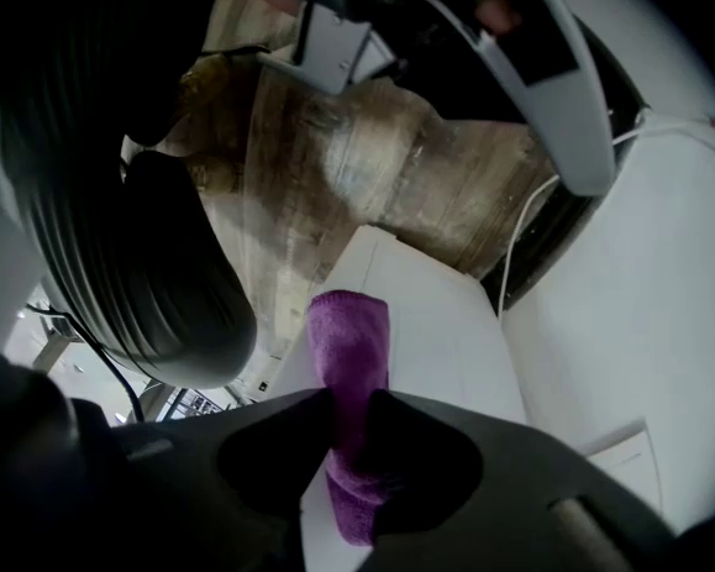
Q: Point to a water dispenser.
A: No water dispenser in view, so I can't say.
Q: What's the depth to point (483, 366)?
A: 0.194 m
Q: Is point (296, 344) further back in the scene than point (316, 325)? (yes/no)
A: Yes
